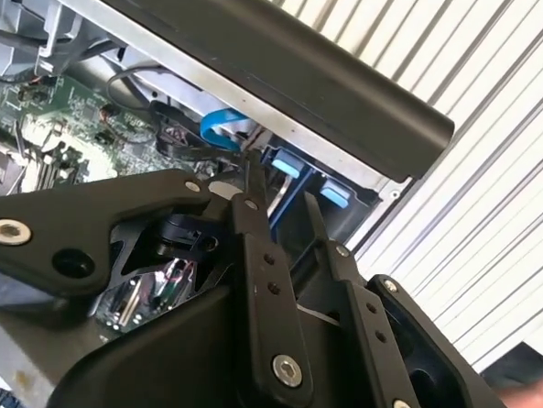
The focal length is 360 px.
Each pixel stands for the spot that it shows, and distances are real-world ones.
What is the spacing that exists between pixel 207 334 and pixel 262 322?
0.012 meters

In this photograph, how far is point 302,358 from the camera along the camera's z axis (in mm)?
71

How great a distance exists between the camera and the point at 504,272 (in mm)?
381

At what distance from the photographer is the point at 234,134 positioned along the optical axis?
241 millimetres

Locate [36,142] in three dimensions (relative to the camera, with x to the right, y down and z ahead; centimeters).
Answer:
(-24.7, -6.4, 37.3)

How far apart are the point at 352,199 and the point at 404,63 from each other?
7.02 inches

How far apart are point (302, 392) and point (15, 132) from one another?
16.83 inches

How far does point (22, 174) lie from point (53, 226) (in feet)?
1.285

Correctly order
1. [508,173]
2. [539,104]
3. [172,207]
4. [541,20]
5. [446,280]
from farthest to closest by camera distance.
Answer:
[446,280] → [508,173] → [539,104] → [541,20] → [172,207]

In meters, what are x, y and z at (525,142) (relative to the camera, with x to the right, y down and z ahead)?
(0.225, -0.054, 0.322)

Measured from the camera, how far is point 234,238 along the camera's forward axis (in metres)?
0.104

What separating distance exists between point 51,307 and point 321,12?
316 millimetres

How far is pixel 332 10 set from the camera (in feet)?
1.009

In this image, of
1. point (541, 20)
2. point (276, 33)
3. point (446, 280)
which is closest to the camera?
point (276, 33)

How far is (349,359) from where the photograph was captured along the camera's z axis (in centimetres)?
8.4

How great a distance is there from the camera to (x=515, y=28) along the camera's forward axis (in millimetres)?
289

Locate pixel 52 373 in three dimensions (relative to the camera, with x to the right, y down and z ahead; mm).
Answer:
(-38, 29, 61)

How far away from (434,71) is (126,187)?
302 mm

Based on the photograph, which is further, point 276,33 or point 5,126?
point 5,126

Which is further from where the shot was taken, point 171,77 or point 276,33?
point 171,77

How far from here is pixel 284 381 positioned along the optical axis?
0.210 feet

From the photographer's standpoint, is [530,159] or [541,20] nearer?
[541,20]

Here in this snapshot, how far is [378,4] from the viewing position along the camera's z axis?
0.300 metres
